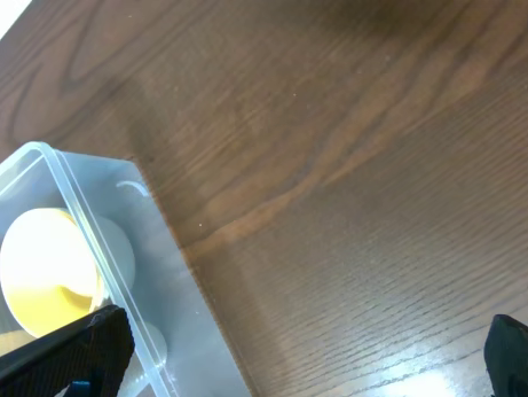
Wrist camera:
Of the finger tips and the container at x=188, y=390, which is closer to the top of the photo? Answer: the finger tips
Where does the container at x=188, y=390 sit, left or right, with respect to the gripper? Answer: left
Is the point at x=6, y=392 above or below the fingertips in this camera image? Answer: below
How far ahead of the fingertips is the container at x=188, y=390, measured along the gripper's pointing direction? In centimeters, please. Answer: 18.1 cm
